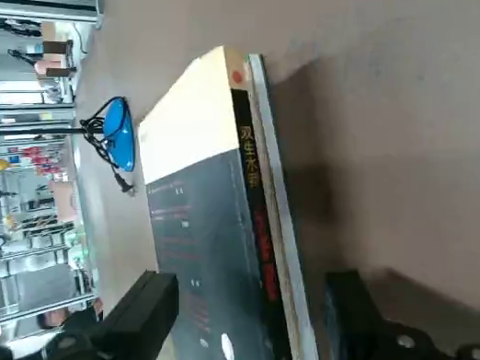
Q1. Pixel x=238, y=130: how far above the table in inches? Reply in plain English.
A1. It's 2 inches up.

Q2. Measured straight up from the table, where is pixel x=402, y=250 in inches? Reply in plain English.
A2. It's 0 inches up.

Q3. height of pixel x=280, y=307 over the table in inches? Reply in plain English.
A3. It's 2 inches up.

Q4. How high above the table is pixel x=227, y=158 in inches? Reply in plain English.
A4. It's 2 inches up.

